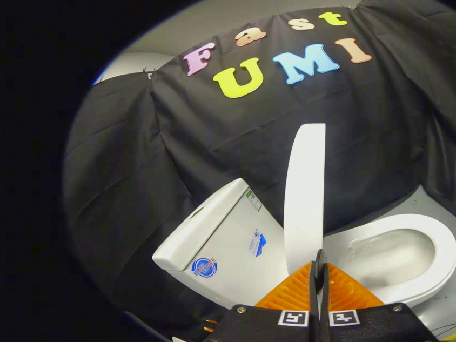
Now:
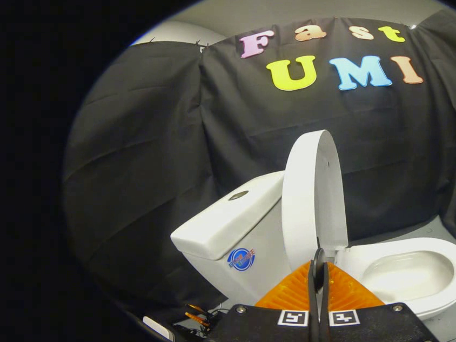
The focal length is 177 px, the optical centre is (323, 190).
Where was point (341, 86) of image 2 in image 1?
[289, 80]
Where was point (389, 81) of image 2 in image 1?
[336, 65]
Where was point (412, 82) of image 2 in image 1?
[361, 61]
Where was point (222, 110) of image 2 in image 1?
[181, 131]
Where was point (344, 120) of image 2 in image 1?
[299, 112]
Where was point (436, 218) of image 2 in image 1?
[419, 188]
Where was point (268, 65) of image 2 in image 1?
[214, 77]
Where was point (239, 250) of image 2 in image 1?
[200, 260]
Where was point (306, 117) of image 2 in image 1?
[261, 119]
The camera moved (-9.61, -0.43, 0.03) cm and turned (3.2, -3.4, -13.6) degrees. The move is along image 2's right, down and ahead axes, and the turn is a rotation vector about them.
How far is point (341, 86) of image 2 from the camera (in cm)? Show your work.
Same point in image 1: (289, 80)
Lens distortion: too large to triangulate
Depth by eye ≈ 93.9 cm
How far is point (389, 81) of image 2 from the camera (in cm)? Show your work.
Same point in image 1: (336, 65)
Lens distortion: too large to triangulate
Depth by eye ≈ 93.0 cm
